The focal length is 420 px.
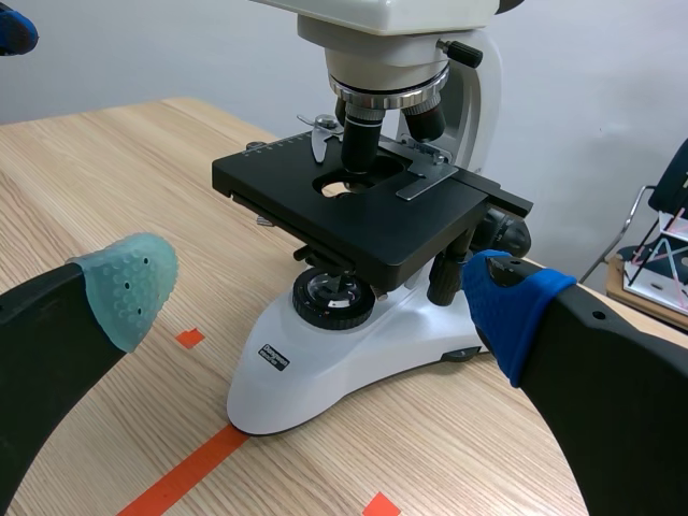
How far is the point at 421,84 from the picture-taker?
224 millimetres

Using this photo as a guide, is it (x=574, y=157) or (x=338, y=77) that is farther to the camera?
(x=574, y=157)

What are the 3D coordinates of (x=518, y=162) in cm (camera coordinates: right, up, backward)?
(54.0, 29.9, -134.8)

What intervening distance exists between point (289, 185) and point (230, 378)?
191 mm

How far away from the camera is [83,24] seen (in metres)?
1.171

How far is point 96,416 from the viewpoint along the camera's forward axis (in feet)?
1.018

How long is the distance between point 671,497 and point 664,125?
1425mm

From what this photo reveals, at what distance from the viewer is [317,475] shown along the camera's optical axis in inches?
11.87

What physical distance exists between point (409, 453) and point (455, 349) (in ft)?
0.336

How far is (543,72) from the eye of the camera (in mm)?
1186

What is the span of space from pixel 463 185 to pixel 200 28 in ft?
3.770

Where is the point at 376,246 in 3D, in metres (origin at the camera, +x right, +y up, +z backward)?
(0.013, 0.005, -0.214)

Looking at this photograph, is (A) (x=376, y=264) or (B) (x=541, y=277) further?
(A) (x=376, y=264)

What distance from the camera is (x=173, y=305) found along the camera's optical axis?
410mm

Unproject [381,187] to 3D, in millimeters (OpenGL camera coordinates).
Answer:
(19, 42, -263)

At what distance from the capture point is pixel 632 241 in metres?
1.321

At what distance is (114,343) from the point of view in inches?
3.89

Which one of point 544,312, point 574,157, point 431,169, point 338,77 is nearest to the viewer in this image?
point 544,312

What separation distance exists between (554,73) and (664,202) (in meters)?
0.459

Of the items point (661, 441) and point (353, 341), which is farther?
point (353, 341)

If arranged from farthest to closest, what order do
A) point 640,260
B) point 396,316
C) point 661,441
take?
point 640,260 → point 396,316 → point 661,441

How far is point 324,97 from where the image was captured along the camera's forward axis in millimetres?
1224

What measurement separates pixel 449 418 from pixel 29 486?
0.305 metres
